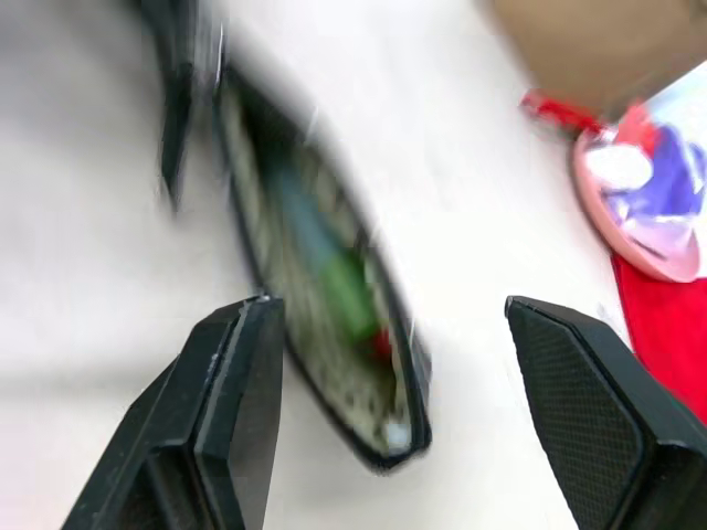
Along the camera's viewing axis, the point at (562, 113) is 475 mm out.
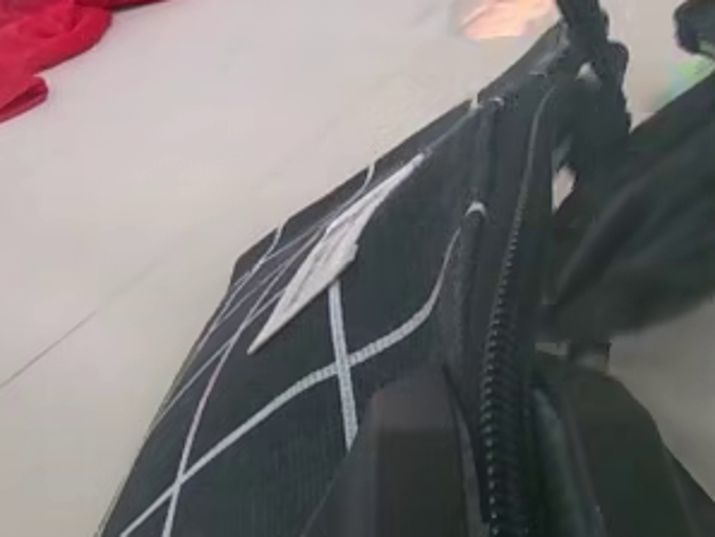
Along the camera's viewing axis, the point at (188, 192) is 357 mm out.
